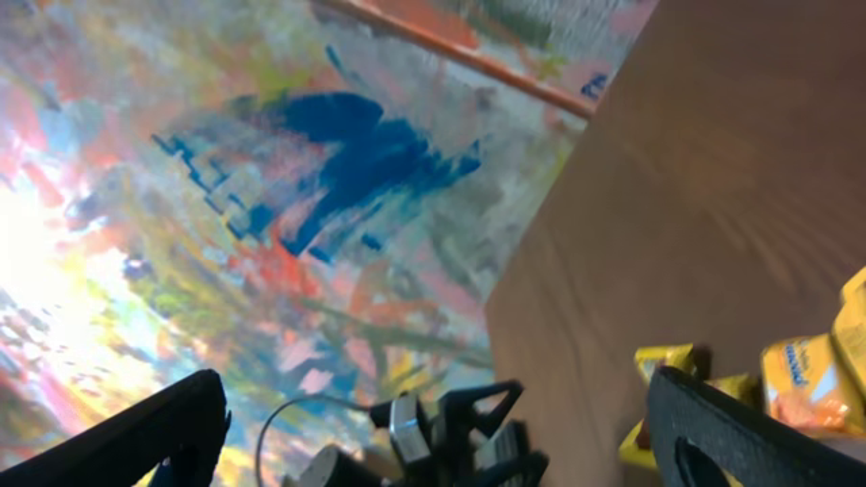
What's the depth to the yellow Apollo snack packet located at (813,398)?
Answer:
approx. 0.271 m
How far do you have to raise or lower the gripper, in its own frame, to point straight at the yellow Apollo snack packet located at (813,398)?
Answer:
0.130 m down
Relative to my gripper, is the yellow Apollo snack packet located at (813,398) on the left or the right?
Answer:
right
